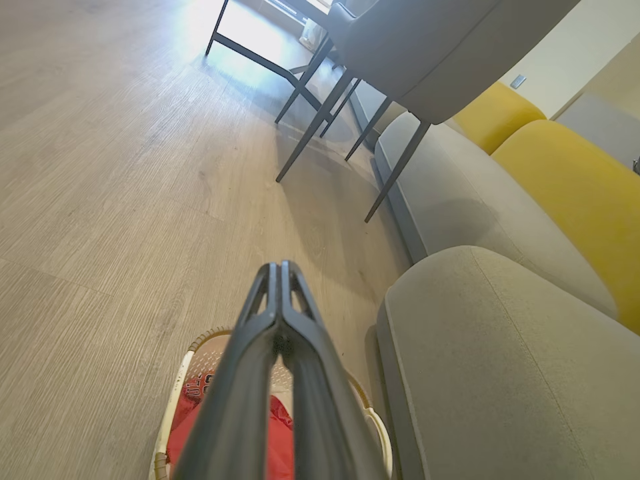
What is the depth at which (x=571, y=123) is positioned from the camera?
2089mm

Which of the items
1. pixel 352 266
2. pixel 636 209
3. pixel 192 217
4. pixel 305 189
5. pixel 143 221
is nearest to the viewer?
pixel 143 221

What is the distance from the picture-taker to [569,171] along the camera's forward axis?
1.59m

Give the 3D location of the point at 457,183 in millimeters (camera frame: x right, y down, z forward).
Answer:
(469, -196, 1157)

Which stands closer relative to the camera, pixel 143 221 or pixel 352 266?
pixel 143 221

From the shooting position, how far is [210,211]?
831 millimetres

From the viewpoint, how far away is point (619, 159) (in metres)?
1.85

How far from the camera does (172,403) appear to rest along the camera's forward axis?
0.34m

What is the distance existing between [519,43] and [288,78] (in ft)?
3.66

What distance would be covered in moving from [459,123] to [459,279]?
190.7 cm

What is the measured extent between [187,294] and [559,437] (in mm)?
625

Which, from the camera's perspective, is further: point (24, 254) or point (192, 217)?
point (192, 217)

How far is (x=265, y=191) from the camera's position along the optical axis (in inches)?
40.80

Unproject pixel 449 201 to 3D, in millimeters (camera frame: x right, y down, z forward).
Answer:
(439, -136, 1157)

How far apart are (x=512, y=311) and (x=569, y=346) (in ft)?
0.30

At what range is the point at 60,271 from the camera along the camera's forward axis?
517mm

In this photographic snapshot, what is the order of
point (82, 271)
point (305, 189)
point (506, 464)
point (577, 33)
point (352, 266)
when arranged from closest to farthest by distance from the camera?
1. point (506, 464)
2. point (82, 271)
3. point (352, 266)
4. point (305, 189)
5. point (577, 33)

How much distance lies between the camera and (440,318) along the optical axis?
0.64m

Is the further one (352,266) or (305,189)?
(305,189)

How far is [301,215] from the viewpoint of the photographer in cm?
105.8

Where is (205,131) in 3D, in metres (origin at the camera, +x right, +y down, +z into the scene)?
(-0.397, -0.380, 1.080)

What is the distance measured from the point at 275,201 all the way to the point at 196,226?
12.50 inches

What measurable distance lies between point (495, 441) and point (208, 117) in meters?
1.20
